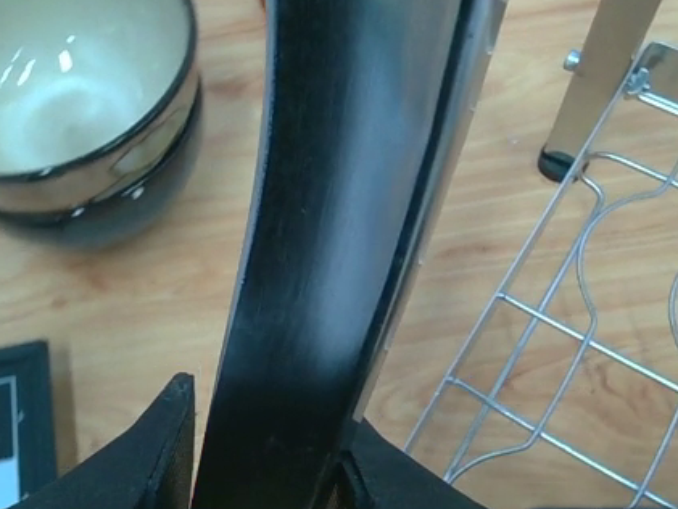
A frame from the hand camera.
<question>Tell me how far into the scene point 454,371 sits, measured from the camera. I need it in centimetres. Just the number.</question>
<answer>31</answer>
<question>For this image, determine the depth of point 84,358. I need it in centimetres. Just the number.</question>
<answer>31</answer>
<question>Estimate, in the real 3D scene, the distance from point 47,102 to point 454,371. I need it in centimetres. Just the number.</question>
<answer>22</answer>
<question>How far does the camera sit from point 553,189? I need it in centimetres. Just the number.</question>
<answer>36</answer>
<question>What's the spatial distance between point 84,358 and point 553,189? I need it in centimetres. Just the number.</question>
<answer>24</answer>
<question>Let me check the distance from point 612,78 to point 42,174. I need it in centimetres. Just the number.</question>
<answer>23</answer>
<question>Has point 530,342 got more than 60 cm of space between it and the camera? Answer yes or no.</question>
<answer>no</answer>
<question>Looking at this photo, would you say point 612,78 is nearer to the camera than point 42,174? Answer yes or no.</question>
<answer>no</answer>
